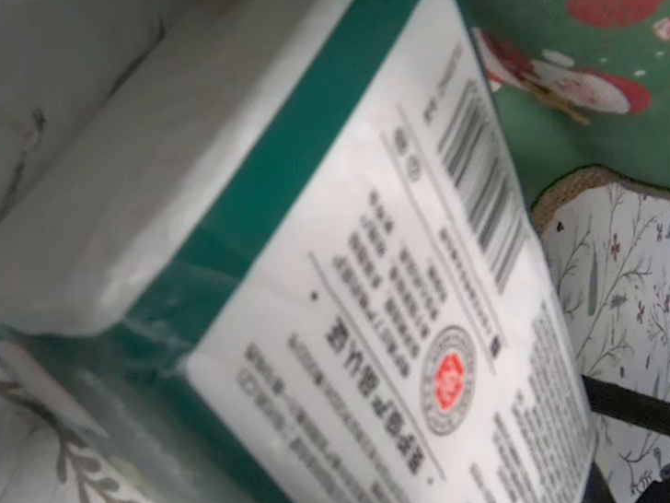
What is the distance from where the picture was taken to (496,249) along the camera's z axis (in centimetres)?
11.9

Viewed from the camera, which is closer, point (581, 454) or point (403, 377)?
point (403, 377)

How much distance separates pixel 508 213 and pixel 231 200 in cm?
6.7

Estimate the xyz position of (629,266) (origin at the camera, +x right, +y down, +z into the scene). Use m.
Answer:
(0.160, 0.012, 0.399)

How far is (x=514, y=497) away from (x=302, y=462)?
0.216ft

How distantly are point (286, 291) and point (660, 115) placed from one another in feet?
0.479

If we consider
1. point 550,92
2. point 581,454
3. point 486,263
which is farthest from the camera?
point 550,92

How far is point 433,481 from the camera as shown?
0.103 meters

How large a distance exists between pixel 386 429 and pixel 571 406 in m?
0.077

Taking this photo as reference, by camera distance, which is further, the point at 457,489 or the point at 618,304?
the point at 618,304

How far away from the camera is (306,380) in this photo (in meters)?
0.079

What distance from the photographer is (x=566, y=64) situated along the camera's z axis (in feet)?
0.582

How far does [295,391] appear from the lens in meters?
0.077

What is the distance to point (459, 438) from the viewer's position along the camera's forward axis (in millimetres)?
110

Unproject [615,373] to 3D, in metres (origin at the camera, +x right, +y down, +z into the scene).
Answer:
(0.150, 0.066, 0.382)

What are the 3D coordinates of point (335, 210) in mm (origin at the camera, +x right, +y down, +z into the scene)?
(-1, -5, 84)

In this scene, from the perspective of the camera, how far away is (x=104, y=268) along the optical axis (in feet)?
0.207

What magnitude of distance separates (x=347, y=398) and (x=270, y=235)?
25mm

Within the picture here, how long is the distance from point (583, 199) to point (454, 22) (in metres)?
0.250

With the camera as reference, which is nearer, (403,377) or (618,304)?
(403,377)

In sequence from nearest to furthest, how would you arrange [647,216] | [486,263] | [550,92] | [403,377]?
[403,377] < [486,263] < [550,92] < [647,216]

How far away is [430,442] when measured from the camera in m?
0.102

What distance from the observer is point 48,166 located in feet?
0.361
